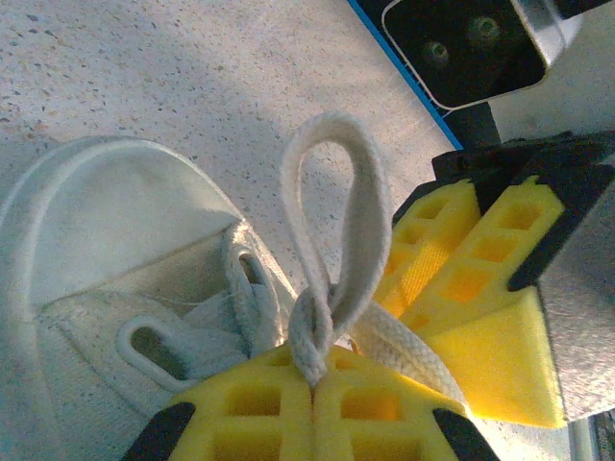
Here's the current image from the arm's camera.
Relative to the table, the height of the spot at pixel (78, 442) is 0.045 m.
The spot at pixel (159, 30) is 0.000 m above the table.
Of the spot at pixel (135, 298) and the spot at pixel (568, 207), the spot at pixel (135, 298) is lower.
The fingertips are 0.071 m off the table.
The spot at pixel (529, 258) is 0.122 m above the table.
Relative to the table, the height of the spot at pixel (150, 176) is 0.051 m.
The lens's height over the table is 0.142 m.
